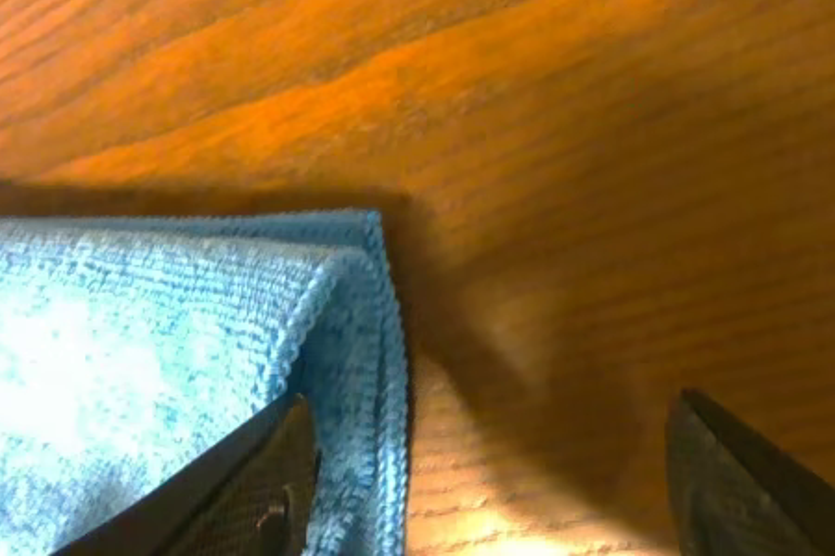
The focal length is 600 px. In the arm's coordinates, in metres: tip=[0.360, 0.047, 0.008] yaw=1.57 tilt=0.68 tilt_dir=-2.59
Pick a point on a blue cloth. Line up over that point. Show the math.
Blue cloth: at (104, 334)
Going straight down, the gripper lands at: (520, 419)
Gap right in the picture ≈ -0.083 m
Gap up in the picture ≈ 0.014 m
Picture right, in the arm's axes = (cos(yaw), sin(yaw)) = (cos(1.57), sin(1.57)) = (0.001, 1.000)
Picture up, in the arm's axes = (-sin(yaw), cos(yaw)) = (-1.000, 0.001)
Move = gap right · picture right + gap up · picture up = -0.083 · (0.001, 1.000) + 0.014 · (-1.000, 0.001) = (-0.014, -0.083) m
Goal = tip + move = (0.360, 0.047) + (-0.014, -0.083) = (0.346, -0.036) m
Length of the move = √((-0.014)² + (-0.083)²) = 0.084 m
Lined up before moving (within 0.02 m)? 0.084 ≥ 0.02, so no
